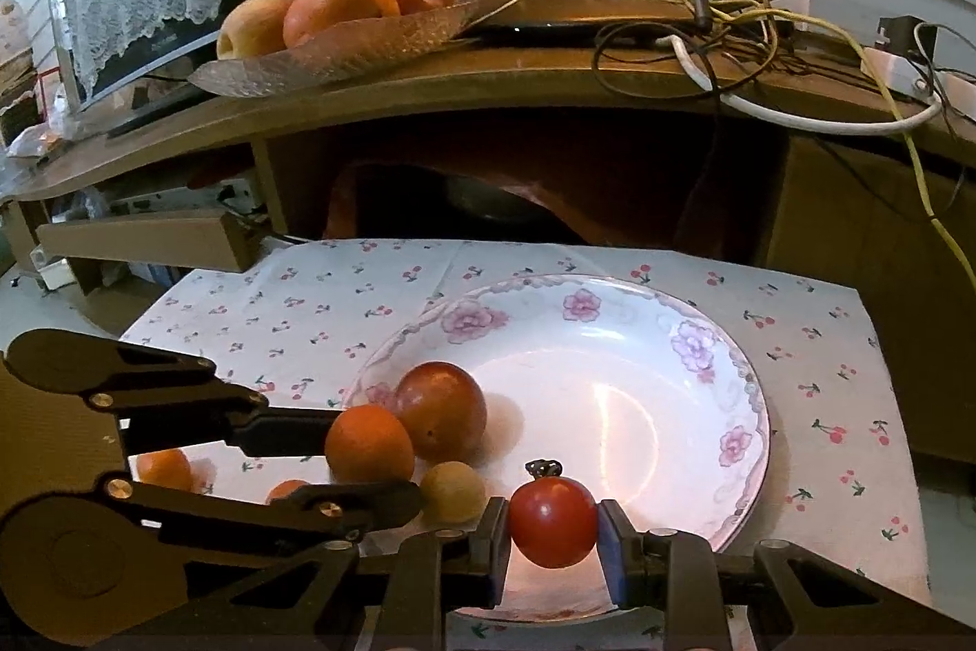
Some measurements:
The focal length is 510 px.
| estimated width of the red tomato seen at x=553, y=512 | 2.7 cm |
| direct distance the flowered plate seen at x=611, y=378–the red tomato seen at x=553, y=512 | 11.9 cm |
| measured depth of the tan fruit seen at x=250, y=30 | 25.7 cm |
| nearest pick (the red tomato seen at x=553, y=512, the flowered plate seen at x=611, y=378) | the red tomato |
